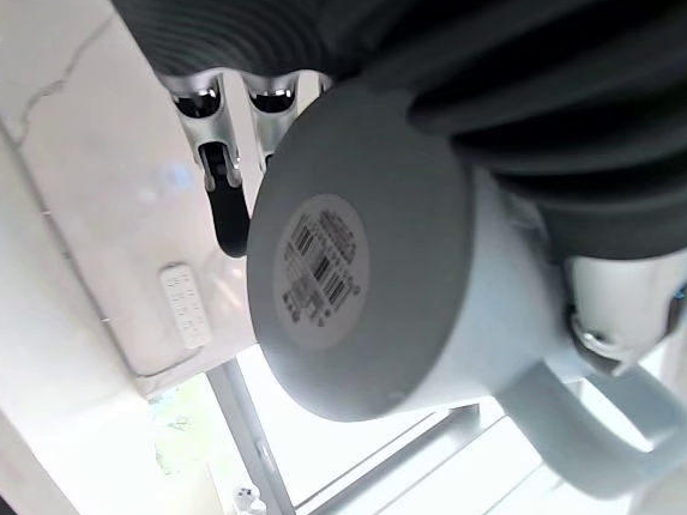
What's the distance from my viewpoint to the spot at pixel x=233, y=194 in metres?
0.143m
what depth is the spot at pixel x=92, y=24 at
Report lengths in metres.
0.655m
Which of these is closer to the viewer: the spot at pixel x=631, y=285 or the spot at pixel x=196, y=247?
the spot at pixel x=631, y=285
Need depth of the spot at pixel x=597, y=385 from the camera. Report lengths in metres.
0.086m
For this image, determine the depth of the spot at pixel x=391, y=217. Report lengths in metres.
0.073m
Depth of the spot at pixel x=664, y=414 from the viewer in metres?
0.079m
